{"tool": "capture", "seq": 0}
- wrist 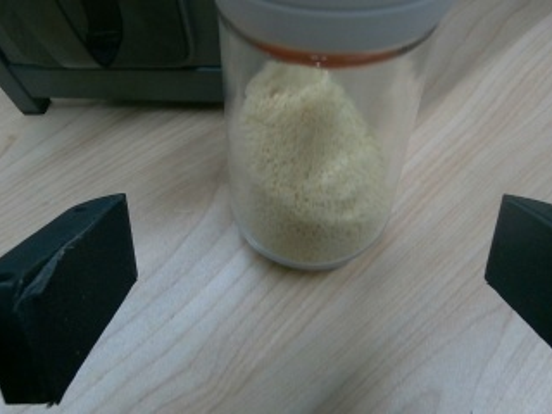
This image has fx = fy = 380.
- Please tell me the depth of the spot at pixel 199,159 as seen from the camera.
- 0.184 m.
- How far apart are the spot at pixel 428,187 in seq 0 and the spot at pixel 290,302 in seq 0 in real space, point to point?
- 0.083 m.
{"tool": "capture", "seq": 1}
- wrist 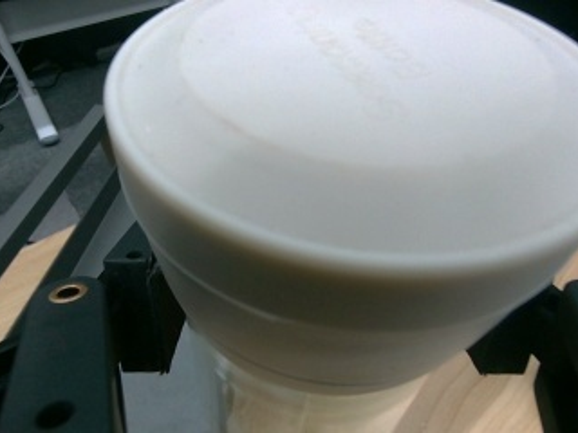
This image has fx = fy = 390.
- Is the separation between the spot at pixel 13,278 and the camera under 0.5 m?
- Yep.
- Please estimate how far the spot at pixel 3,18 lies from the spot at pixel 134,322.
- 2.067 m.
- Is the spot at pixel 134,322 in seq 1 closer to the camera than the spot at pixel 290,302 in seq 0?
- Yep.
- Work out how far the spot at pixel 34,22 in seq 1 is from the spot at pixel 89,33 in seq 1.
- 0.252 m.
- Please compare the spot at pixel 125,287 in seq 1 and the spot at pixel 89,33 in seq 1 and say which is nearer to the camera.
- The spot at pixel 125,287 in seq 1.
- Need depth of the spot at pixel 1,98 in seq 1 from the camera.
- 1.765 m.
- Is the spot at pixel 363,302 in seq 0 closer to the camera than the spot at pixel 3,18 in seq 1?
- Yep.
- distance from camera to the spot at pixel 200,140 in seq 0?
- 0.191 m.
